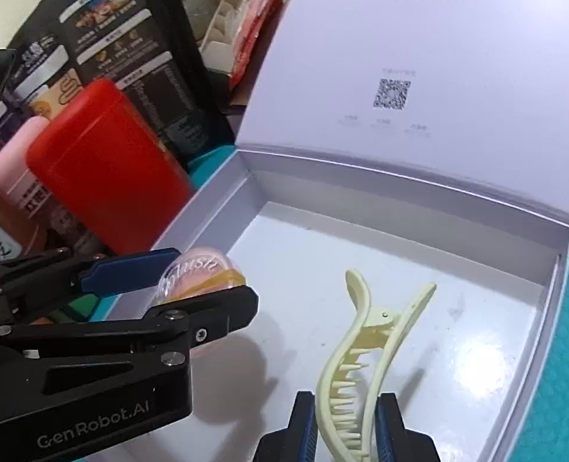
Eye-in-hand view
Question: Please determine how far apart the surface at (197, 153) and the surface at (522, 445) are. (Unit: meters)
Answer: Close to 0.370 m.

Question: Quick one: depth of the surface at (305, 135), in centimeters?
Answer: 22.1 cm, roughly.

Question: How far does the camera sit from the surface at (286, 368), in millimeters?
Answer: 196 mm from the camera.

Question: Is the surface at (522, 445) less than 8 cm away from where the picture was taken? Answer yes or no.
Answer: no

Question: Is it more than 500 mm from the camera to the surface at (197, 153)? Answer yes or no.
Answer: no

